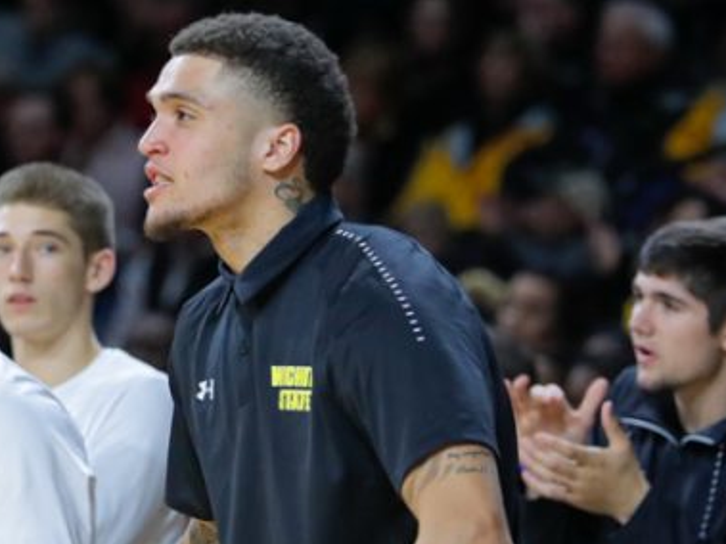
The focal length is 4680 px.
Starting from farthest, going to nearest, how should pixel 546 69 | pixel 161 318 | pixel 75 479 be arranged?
pixel 546 69 > pixel 161 318 > pixel 75 479

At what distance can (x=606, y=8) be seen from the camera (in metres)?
20.5

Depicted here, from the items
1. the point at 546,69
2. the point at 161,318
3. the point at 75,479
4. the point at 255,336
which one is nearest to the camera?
the point at 255,336

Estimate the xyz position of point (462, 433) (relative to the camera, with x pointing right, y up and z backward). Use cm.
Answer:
(14, -23, -657)

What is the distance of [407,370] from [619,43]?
43.9 ft

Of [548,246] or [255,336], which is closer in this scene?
[255,336]

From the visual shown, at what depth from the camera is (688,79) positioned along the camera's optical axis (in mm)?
20186

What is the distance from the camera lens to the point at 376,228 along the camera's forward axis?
292 inches

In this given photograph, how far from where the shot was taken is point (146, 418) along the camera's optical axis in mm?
10160

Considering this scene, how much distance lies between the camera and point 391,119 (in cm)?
2131

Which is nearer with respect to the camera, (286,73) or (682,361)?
(286,73)

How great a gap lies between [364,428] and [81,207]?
3.84 metres

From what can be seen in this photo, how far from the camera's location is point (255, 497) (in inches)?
282

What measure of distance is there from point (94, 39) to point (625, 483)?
624 inches

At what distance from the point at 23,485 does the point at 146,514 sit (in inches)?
64.1

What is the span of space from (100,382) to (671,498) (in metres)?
1.51

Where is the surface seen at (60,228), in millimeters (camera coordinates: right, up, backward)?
(-686, 98, -10586)

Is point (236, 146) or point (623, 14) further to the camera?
point (623, 14)

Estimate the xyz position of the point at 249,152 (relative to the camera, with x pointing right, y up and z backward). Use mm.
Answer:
(-179, 190, -7428)

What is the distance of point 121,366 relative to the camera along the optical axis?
10.4 m

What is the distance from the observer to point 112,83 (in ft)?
74.7

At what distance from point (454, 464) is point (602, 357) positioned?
24.4 feet

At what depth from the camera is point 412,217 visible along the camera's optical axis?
18.9 meters
